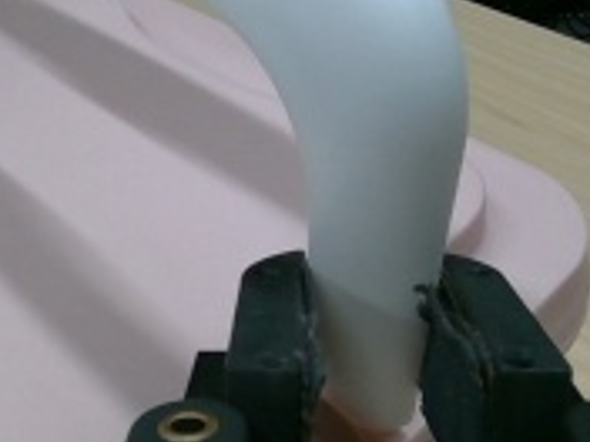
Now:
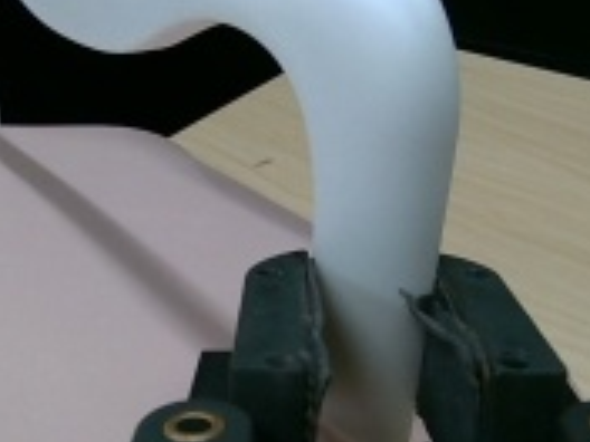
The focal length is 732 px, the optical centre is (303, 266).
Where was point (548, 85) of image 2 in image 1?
[460, 13]
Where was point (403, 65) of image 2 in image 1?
moved
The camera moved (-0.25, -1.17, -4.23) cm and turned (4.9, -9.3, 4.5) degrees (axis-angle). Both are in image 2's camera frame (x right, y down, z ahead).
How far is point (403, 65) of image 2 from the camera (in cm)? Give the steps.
In image 1: it moved, so can't triangulate
Depth ~ 7.9 cm
